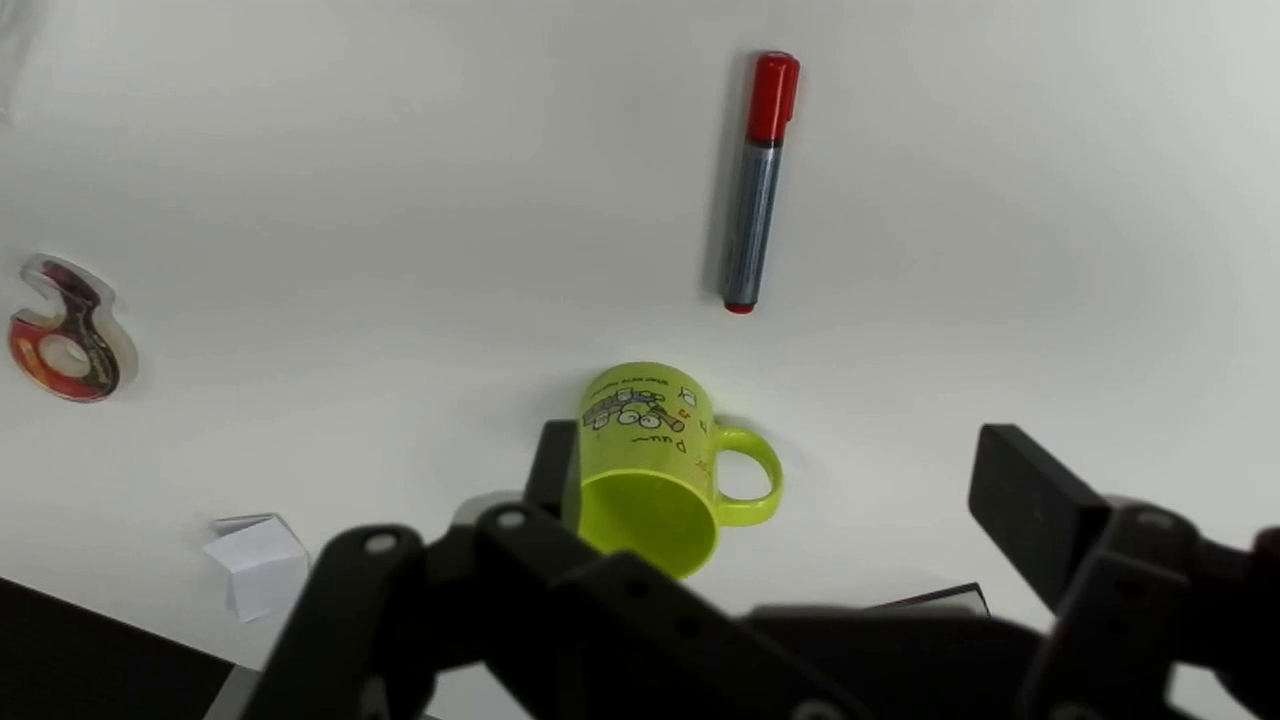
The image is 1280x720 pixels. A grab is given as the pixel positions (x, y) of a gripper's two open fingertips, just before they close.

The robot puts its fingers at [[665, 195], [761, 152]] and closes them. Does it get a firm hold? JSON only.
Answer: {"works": false, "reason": "finger_hits_object"}

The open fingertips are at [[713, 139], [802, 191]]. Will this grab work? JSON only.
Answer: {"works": true}

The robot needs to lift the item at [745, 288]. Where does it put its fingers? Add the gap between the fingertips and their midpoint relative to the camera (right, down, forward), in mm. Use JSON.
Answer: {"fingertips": [[716, 185], [795, 193]], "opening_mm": 40, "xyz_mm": [56, -87, 366]}

